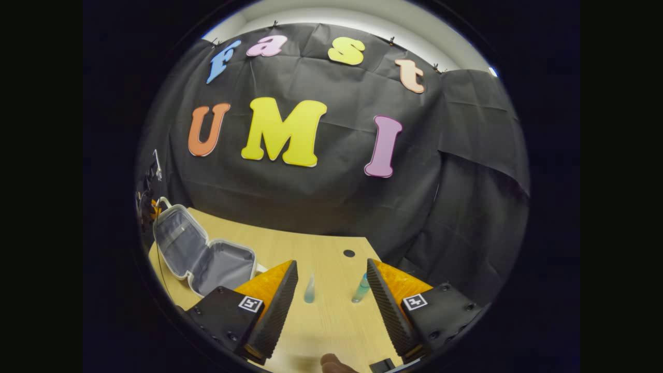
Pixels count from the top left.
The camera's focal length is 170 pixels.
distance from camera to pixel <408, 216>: 88.6 cm
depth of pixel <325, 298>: 45.8 cm
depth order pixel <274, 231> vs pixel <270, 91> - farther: pixel <274, 231>
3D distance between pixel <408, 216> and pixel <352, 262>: 45.7 cm
